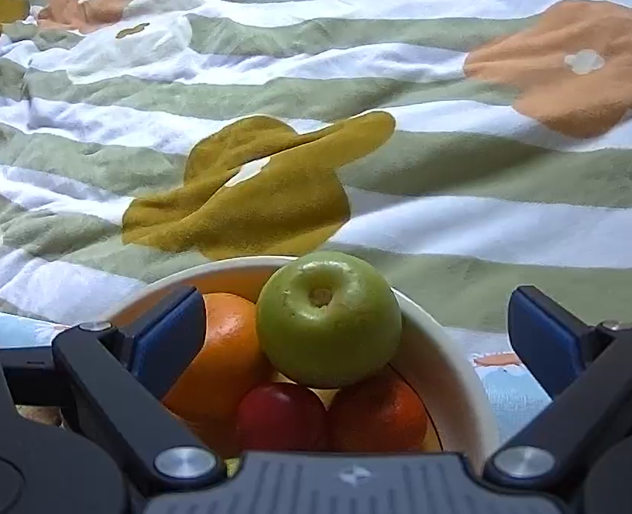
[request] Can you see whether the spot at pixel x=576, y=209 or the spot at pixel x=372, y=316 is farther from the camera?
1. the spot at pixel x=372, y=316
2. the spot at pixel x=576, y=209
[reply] 2. the spot at pixel x=576, y=209
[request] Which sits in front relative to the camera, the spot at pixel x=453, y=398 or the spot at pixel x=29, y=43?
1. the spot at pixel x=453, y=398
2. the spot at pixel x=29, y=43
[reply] 1. the spot at pixel x=453, y=398
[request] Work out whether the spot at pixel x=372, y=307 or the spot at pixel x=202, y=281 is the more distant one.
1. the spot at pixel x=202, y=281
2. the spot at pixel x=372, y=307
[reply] 1. the spot at pixel x=202, y=281
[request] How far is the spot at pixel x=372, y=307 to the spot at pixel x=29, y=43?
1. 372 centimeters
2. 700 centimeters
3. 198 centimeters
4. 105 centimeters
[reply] 4. 105 centimeters
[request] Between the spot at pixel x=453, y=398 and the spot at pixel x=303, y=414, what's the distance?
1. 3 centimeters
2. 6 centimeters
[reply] 2. 6 centimeters
